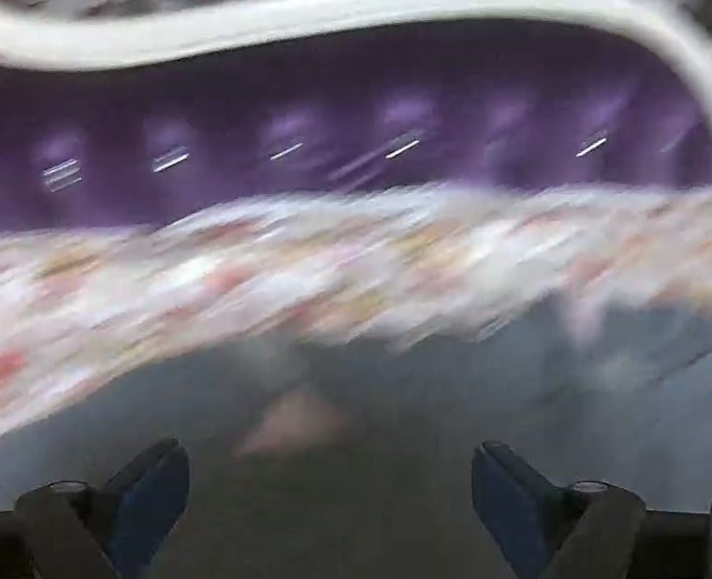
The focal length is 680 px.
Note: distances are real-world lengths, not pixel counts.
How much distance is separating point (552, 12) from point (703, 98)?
0.186 meters

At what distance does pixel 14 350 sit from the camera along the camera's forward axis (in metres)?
0.365

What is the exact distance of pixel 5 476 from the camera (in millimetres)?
265

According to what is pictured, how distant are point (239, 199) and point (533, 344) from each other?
0.915 feet

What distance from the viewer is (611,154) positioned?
0.580 metres

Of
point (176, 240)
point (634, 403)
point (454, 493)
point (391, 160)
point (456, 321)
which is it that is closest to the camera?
point (454, 493)

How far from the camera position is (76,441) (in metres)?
0.287

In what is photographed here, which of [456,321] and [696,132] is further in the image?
[696,132]

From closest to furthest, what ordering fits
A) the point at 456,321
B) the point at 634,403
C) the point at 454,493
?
the point at 454,493 < the point at 634,403 < the point at 456,321

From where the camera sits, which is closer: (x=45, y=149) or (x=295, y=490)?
(x=295, y=490)

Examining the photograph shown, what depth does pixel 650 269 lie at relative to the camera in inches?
17.51

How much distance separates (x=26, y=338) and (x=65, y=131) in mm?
205

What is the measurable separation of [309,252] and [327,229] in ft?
0.113

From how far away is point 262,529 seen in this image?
252 millimetres

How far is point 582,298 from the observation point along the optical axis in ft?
1.326

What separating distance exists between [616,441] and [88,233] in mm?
429

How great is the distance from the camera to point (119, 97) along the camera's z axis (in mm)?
506

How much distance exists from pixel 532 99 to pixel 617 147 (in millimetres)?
99

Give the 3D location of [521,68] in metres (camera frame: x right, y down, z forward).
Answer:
(0.140, -0.186, 0.540)

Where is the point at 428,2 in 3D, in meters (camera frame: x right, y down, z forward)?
(0.061, -0.238, 0.526)

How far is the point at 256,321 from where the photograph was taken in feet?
1.298

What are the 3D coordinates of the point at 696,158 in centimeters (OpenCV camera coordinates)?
(33.7, -12.9, 60.3)

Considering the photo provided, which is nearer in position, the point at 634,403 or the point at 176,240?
the point at 634,403
